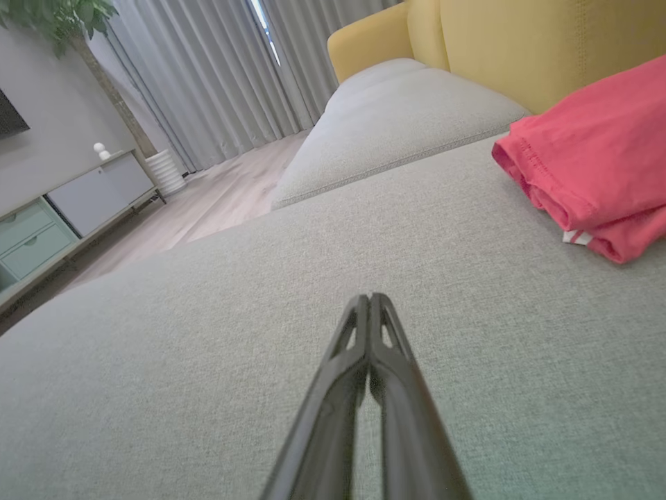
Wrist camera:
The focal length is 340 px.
Give me the depth of the point at x=32, y=188. [cm] Just the number.
=> 244.7
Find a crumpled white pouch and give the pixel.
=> Not in the image.
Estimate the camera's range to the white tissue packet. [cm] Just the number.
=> Not visible.
Which is at less depth: the point at x=164, y=359 or the low cabinet?
=> point at x=164, y=359
